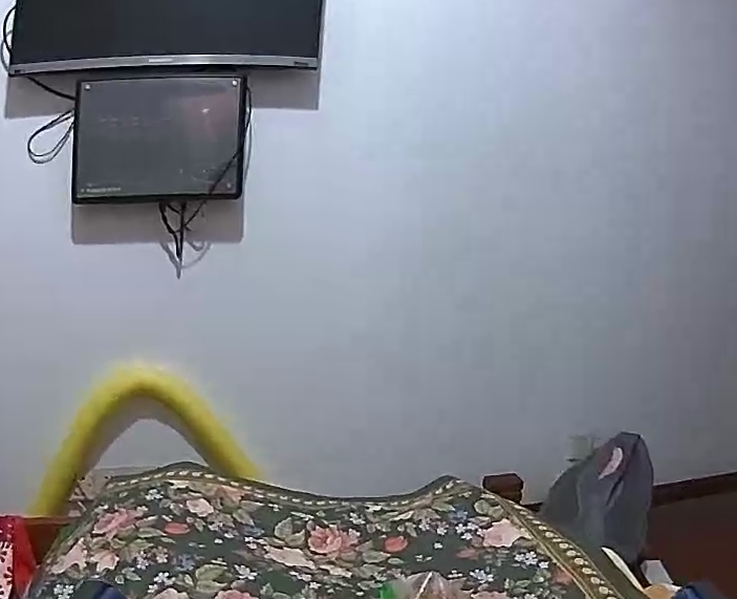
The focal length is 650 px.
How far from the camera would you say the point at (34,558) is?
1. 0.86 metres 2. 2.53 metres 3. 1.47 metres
1

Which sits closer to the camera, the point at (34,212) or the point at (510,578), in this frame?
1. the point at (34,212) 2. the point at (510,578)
2

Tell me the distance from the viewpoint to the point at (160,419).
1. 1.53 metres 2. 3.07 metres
1

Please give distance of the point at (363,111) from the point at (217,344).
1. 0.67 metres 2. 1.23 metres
1

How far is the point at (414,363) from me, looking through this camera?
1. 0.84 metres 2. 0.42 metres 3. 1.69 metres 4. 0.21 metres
3

